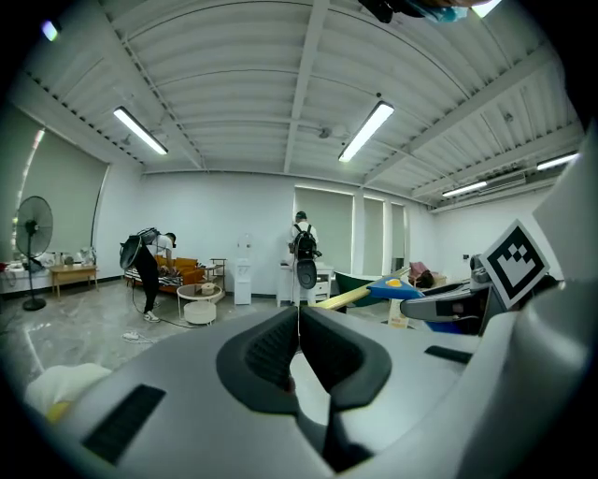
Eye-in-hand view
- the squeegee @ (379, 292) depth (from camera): 0.19 meters
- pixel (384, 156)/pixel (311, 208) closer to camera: Pixel (384, 156)
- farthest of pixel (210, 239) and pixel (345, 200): Pixel (345, 200)
